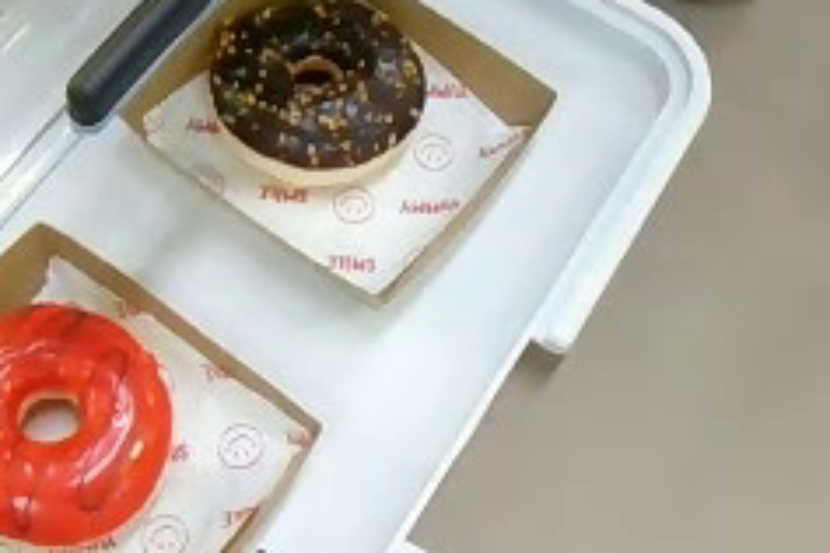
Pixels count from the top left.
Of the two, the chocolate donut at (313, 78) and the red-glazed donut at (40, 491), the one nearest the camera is the red-glazed donut.
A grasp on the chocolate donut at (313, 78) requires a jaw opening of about 9 cm.
